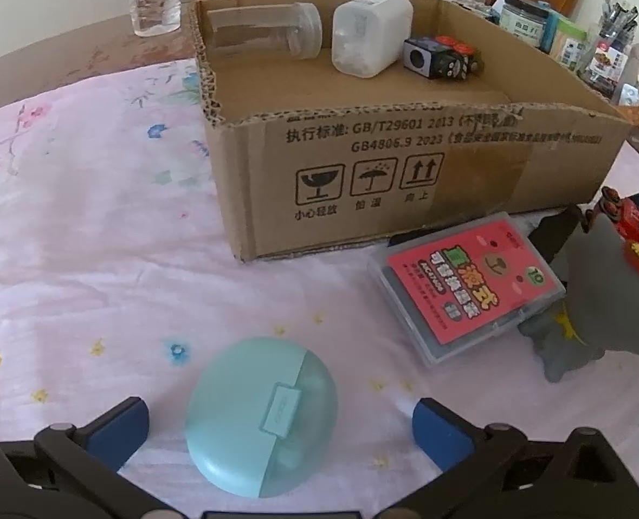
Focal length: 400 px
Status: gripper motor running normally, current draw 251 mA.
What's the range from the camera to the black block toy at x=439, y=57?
approx. 298 millimetres
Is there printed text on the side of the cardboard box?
Yes, the side of the cardboard box bears printed text.
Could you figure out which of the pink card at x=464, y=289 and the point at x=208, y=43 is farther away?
the point at x=208, y=43
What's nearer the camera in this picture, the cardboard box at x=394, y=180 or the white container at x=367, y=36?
the cardboard box
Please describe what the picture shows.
The picture shows a gripper above a floral-patterned cloth on which rest a round teal case, a clear plastic case with a red label, a grey toy figure and an open cardboard box holding several items.
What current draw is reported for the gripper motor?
The reported current draw is 251 mA.
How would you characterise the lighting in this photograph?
Bright and fairly even
